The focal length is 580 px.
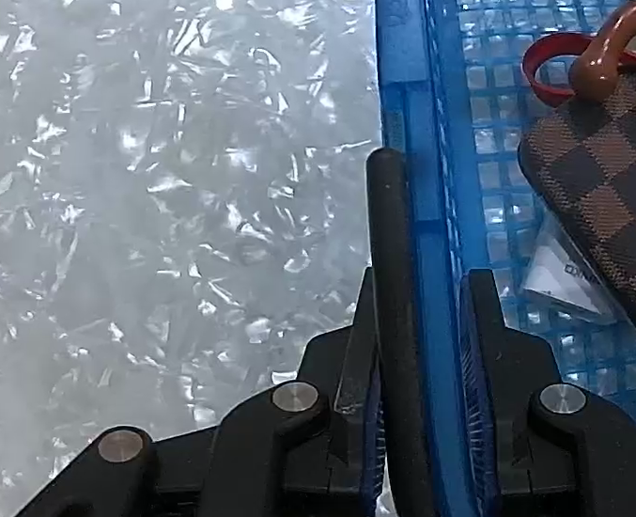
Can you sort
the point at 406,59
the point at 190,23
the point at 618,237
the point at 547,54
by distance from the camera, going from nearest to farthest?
the point at 406,59
the point at 618,237
the point at 547,54
the point at 190,23

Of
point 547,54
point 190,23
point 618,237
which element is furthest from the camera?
point 190,23

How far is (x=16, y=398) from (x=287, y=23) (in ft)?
0.738

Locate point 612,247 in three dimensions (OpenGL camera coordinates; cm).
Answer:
(9.6, 0.1, -17.1)

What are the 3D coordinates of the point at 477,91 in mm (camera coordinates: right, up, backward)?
(68, 71, -232)

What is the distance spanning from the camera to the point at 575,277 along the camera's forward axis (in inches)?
7.38

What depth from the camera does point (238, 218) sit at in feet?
0.799

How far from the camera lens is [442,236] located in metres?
0.094

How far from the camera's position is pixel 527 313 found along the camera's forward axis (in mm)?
211

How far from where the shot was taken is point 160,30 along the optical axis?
269mm

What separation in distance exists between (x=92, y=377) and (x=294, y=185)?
0.415ft

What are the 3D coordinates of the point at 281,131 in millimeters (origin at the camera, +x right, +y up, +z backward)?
(-17, 55, -247)

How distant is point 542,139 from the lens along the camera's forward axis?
18.0 centimetres

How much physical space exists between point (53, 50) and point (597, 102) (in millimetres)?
272

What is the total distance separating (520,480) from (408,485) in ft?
0.066

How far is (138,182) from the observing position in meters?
0.255

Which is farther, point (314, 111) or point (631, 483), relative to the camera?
point (314, 111)

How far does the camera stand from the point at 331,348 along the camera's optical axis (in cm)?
9.7

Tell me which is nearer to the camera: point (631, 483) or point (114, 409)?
point (631, 483)

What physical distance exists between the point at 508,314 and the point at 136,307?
0.509 ft

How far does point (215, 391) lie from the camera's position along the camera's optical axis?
23.3 centimetres

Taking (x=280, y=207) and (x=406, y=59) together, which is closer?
(x=406, y=59)

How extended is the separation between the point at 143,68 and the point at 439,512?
24.8 centimetres
